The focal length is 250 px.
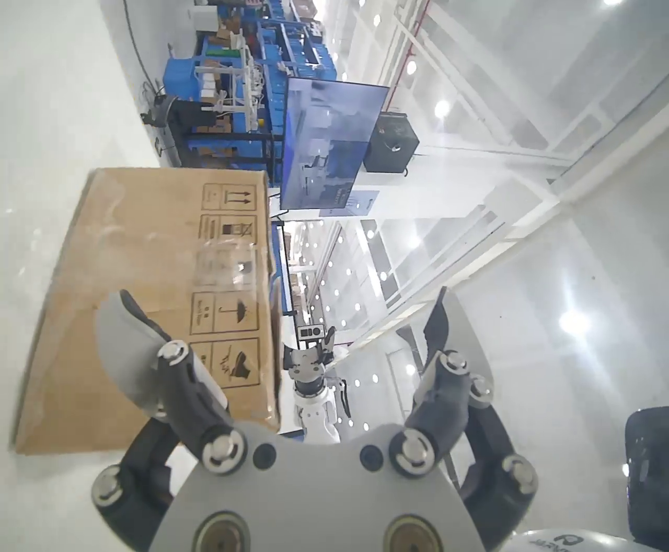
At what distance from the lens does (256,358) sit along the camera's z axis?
17.9cm

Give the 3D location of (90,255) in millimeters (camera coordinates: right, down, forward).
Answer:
(-180, -20, 188)

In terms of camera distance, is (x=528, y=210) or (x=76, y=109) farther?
(x=528, y=210)

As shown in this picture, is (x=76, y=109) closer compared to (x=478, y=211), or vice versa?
(x=76, y=109)

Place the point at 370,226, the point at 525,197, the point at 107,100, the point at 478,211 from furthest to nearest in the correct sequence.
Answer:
the point at 370,226, the point at 478,211, the point at 525,197, the point at 107,100

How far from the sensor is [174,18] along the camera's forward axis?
2.395 metres

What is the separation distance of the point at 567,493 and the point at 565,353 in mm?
1963

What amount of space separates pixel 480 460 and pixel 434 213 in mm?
4870

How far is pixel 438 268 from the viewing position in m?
5.228

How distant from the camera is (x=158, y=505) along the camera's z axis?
64 mm

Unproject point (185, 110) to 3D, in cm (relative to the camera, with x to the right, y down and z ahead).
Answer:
(-108.2, -137.2, 193.6)

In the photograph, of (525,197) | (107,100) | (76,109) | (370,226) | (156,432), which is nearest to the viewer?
(156,432)

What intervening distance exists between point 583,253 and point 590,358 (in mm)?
1535

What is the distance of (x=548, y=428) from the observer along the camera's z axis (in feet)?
11.405

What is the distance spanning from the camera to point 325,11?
4658 mm

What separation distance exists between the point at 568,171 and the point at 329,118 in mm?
4107

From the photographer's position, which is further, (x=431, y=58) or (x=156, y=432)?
(x=431, y=58)

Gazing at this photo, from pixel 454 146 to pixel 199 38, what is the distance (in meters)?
4.232

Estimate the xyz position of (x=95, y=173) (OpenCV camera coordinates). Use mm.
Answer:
(-210, -100, 221)

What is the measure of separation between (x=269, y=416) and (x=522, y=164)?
208.17 inches

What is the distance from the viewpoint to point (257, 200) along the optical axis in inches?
9.35

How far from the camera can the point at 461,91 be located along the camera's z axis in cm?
380.2

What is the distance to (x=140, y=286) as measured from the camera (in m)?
0.186
